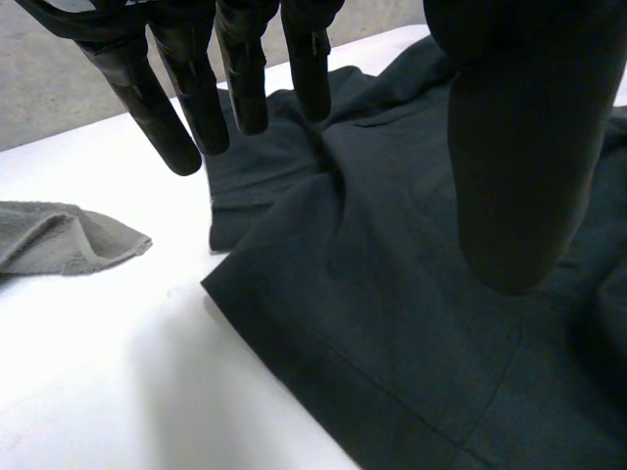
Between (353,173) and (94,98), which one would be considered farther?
(94,98)

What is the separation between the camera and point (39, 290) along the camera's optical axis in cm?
29.0

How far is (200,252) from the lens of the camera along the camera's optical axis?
0.975 feet

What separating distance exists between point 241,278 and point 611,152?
28.7 centimetres

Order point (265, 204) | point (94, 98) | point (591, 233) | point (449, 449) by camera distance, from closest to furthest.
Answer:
1. point (449, 449)
2. point (591, 233)
3. point (265, 204)
4. point (94, 98)

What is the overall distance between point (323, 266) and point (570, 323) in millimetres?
140

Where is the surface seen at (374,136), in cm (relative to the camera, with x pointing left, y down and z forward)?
(-5.6, -9.4, 35.7)

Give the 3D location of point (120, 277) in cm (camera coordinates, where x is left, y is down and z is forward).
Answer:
(14.6, 3.0, 28.9)

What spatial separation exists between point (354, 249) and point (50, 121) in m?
0.60

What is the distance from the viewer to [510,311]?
0.20 m

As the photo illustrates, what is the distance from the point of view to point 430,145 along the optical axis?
33.7 centimetres

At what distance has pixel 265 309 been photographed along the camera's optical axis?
0.23 m

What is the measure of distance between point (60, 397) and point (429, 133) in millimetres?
345

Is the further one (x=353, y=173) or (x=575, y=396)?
(x=353, y=173)

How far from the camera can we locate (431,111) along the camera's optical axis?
1.287ft

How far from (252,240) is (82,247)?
14.7 centimetres

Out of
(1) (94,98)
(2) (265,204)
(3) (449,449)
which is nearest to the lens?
(3) (449,449)

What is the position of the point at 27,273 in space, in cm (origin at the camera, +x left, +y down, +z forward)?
(23.0, 2.9, 30.6)

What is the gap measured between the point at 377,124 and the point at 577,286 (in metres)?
0.23

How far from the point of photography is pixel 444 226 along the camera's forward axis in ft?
0.84

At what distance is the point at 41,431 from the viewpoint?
0.20m

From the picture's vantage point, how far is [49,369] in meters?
0.23
